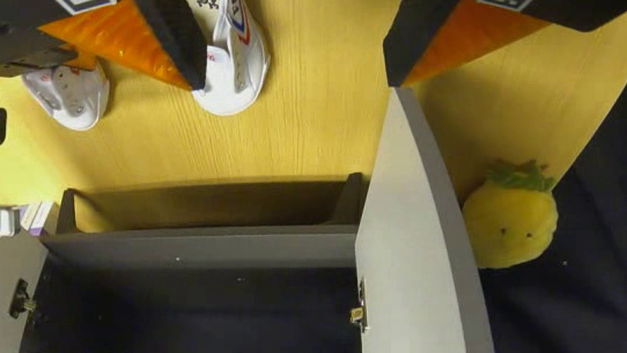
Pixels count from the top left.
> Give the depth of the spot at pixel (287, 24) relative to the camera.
352 millimetres
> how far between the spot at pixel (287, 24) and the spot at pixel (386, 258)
274 millimetres
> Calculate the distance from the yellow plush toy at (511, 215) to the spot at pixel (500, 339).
396 millimetres
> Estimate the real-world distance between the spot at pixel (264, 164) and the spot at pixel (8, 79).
390 millimetres
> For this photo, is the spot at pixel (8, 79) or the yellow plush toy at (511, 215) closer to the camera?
The spot at pixel (8, 79)
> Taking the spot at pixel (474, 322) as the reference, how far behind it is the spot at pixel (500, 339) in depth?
530 millimetres
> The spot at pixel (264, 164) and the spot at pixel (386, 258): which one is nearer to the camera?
The spot at pixel (386, 258)
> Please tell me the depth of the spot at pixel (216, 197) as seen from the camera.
561 millimetres
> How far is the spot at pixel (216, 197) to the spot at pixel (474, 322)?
482 millimetres
